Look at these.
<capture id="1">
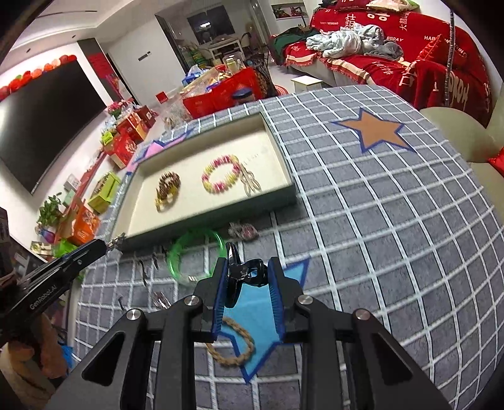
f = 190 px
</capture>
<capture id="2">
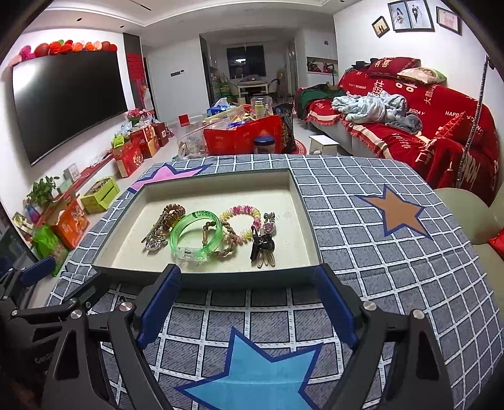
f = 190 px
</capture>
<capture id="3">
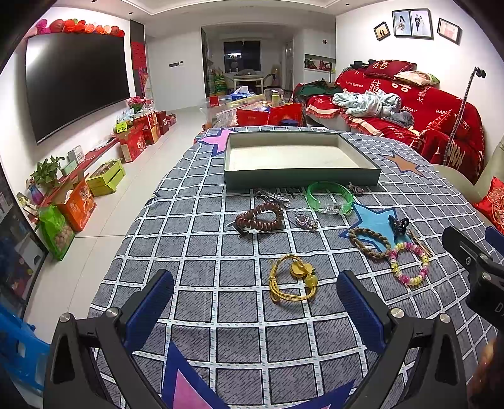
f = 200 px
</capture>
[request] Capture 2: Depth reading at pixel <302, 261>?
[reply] 219 mm
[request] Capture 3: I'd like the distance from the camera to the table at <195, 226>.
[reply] 252 mm
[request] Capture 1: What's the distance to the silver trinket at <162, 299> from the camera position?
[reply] 202 mm
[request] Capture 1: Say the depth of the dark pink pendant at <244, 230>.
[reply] 219 mm
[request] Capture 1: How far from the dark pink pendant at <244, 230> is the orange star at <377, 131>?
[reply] 282 mm
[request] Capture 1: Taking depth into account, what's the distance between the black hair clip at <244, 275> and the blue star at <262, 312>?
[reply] 83 mm
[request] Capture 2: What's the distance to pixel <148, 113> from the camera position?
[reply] 2394 mm
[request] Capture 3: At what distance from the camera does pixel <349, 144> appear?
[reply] 416 mm
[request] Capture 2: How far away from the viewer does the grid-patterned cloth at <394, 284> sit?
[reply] 170 mm
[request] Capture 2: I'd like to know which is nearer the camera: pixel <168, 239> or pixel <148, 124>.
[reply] pixel <168, 239>
